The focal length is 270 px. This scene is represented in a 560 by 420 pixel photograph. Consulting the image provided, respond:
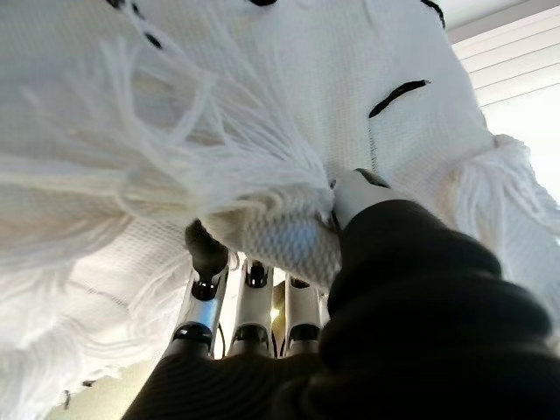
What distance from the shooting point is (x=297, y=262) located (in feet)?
0.292

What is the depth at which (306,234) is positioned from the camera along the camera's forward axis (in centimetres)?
8.9

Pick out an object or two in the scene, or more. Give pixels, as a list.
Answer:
- cushion (219,79)

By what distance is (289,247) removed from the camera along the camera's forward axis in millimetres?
89
